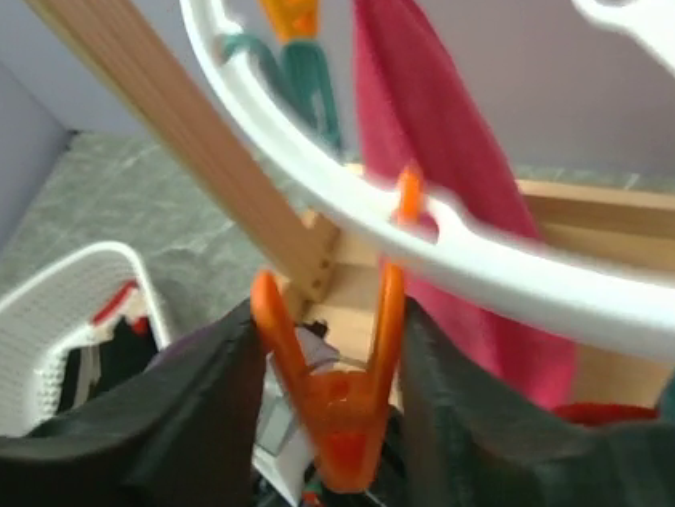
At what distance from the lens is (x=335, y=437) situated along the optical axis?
0.470 ft

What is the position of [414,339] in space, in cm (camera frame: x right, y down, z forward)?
(1.4, 1.6, 11.6)

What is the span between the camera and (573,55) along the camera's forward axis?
19.50 inches

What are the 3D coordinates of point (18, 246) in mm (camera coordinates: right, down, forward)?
(-442, -10, 880)

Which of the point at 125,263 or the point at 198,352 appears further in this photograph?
the point at 125,263

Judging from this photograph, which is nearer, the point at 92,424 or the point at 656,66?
the point at 92,424

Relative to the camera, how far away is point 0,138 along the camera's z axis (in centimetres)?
91.0

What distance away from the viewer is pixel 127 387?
93 millimetres

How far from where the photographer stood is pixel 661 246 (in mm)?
539

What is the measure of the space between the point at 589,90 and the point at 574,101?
0.02 metres

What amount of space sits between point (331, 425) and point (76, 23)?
305mm

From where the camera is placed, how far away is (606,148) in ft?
1.88

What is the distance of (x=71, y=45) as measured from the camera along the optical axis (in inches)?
14.20

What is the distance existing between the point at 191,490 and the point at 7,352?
726 millimetres

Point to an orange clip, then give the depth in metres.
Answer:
(340, 414), 0.139 metres

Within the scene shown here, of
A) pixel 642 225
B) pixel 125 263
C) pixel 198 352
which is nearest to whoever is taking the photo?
pixel 198 352

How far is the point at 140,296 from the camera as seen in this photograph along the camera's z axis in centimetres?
70.1

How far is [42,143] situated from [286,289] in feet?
1.88
